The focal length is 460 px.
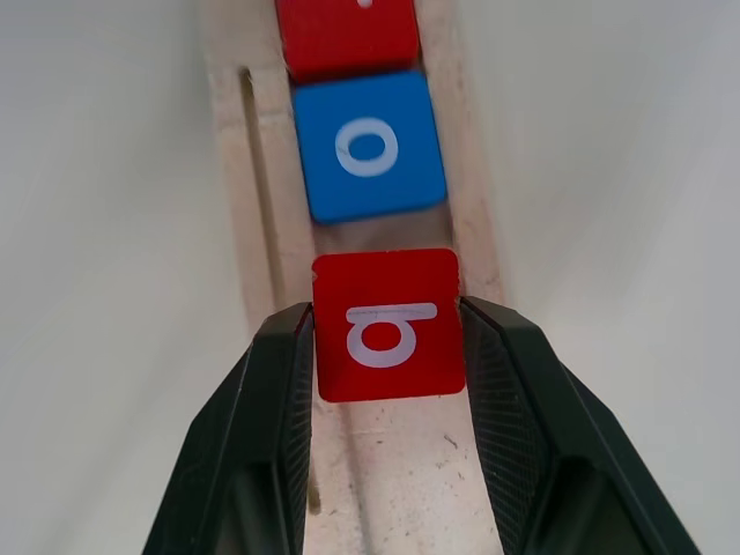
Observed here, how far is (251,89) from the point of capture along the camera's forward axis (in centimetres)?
11.1

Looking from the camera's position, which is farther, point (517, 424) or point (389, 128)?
point (389, 128)

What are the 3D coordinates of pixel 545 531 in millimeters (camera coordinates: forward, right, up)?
(63, 25, -35)

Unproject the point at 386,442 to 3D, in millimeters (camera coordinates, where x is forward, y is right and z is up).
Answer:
(111, 6, -40)

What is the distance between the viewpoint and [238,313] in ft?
0.367

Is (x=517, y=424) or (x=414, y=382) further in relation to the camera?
(x=414, y=382)

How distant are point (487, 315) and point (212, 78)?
0.283ft

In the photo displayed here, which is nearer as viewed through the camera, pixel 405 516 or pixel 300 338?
pixel 300 338

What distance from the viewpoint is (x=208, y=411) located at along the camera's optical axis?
6.4 cm

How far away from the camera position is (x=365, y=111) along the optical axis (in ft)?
0.348

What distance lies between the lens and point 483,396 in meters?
0.085

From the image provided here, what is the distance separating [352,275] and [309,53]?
5.4cm

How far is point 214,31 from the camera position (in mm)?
113

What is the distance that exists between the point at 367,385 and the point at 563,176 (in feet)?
0.239

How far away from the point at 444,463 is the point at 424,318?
4.0cm

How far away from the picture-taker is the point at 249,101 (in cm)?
11.1

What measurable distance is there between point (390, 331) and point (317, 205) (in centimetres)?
3.4

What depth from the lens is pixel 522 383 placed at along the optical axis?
0.065 metres

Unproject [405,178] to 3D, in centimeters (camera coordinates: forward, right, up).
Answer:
(10.6, 1.0, 2.3)

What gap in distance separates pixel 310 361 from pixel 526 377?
0.043m

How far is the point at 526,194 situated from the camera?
0.376 ft
